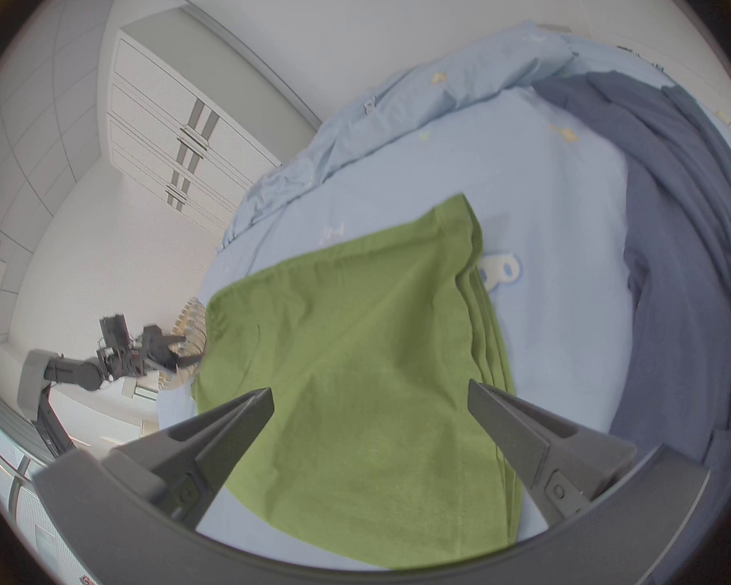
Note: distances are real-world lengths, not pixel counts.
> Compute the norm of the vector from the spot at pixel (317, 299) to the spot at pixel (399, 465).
7.1 inches
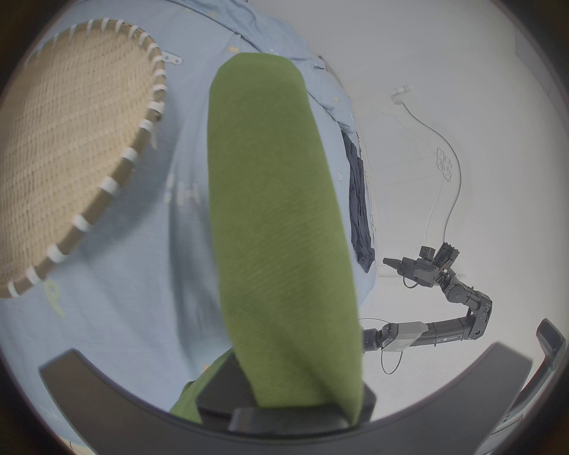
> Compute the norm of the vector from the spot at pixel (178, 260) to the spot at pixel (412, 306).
46.4 inches
